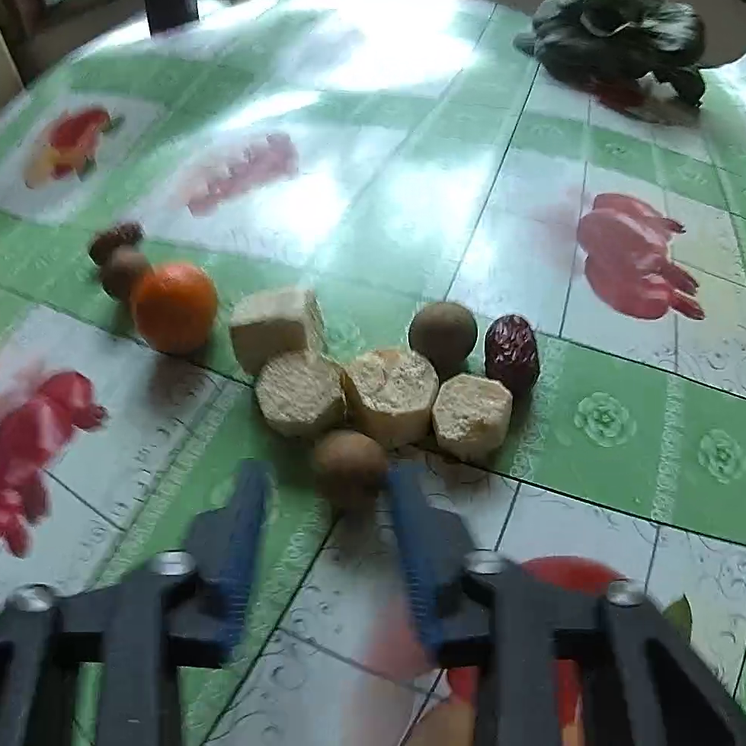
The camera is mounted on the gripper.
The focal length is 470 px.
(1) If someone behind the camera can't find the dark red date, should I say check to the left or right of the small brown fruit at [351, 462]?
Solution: right
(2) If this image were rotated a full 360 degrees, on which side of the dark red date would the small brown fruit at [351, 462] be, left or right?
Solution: left
